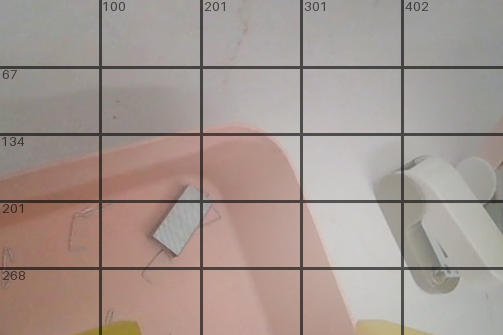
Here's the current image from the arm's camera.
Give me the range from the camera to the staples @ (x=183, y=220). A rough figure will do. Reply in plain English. 0.19 m, roughly.
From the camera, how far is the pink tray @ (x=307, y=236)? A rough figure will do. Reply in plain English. I'd estimate 0.18 m.
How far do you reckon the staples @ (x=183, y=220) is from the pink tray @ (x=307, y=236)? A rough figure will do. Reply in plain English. The distance is about 0.05 m.
